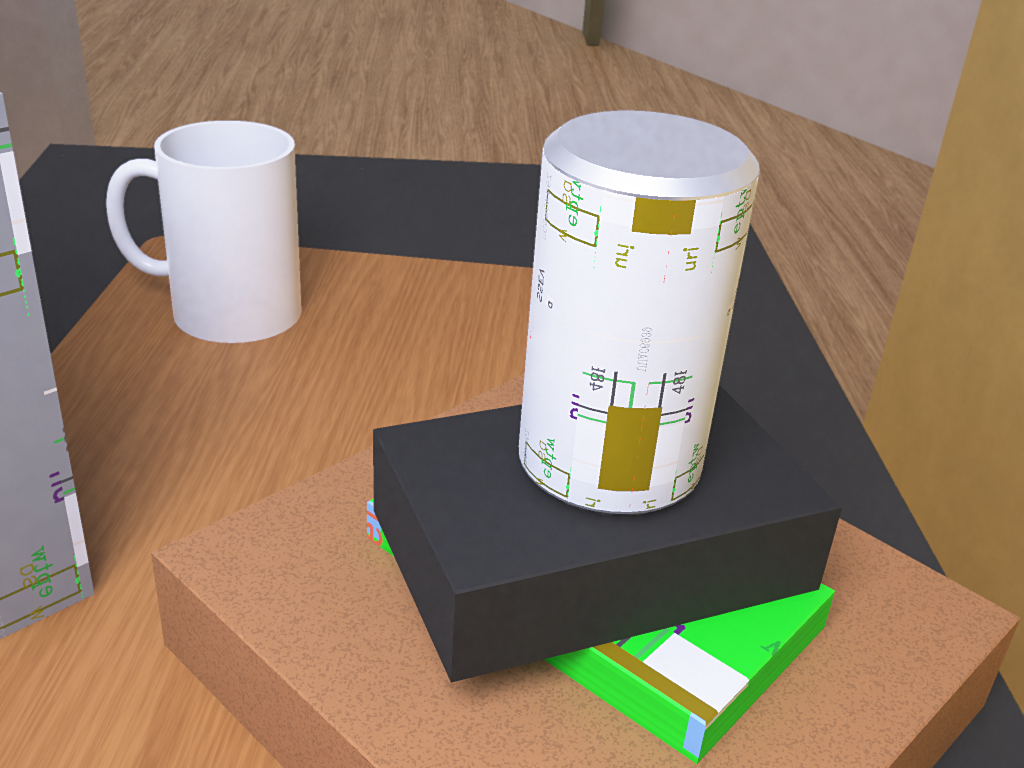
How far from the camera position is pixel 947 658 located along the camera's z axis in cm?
41.6

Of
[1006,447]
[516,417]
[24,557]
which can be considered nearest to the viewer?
[516,417]

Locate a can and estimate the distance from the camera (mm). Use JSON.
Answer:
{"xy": [631, 306], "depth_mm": 332}

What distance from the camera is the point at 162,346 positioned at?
26.30 inches

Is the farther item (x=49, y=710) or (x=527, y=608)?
(x=49, y=710)

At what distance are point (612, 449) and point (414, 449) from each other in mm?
81

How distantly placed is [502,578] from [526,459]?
5.2 centimetres

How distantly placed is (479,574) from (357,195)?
1.909ft

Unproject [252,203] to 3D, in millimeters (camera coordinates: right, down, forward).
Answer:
(-148, -103, 634)

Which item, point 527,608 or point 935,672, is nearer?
point 527,608

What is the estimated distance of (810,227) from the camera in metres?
2.446

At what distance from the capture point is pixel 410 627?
1.352 ft

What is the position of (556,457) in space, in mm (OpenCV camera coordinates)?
(15, 24, 371)

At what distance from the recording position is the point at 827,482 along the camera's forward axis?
0.595 metres

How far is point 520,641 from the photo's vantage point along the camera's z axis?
36.5cm

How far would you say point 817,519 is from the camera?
0.390 m

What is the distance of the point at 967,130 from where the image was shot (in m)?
0.937
